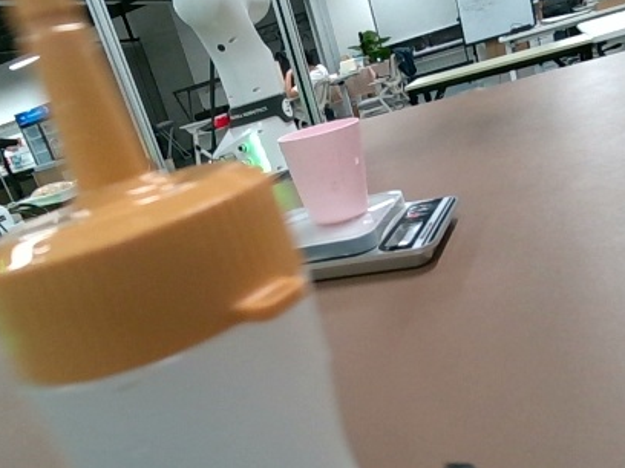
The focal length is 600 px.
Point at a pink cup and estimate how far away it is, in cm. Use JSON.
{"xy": [325, 159], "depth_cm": 51.5}
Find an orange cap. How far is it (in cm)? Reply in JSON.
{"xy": [161, 262], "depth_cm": 8.6}
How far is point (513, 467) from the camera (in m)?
0.241
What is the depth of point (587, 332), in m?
0.323
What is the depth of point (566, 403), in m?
0.271
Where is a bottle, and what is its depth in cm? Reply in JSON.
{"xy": [155, 315], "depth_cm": 8.6}
